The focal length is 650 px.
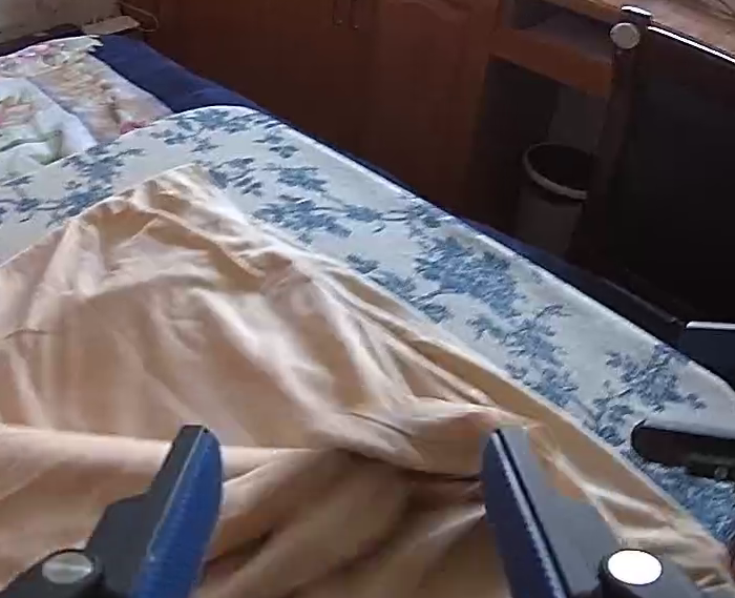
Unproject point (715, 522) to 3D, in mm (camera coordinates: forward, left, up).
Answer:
(255, -161, -104)

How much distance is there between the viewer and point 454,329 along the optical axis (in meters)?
0.340

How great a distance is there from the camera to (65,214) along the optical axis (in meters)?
0.378

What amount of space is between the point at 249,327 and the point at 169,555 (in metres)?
0.214

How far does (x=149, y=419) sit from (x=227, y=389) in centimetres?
3.7

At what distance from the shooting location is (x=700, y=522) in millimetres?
257

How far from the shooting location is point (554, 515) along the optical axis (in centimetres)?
8.9

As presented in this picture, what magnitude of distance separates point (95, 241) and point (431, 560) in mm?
241

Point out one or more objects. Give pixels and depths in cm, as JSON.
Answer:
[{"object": "beige garment", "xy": [173, 379], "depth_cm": 27.5}, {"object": "blue-flowered towel", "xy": [467, 274], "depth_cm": 37.4}]

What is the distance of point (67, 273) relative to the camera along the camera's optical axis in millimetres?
309

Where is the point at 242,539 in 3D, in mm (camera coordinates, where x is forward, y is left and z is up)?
(202, 41, -80)

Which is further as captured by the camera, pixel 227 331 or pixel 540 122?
pixel 540 122

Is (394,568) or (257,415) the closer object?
(394,568)

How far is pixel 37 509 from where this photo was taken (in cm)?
20.4

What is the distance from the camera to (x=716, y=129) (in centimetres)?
61.7

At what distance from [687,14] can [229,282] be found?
1244mm

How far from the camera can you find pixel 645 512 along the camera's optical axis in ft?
0.815

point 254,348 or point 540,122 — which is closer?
point 254,348
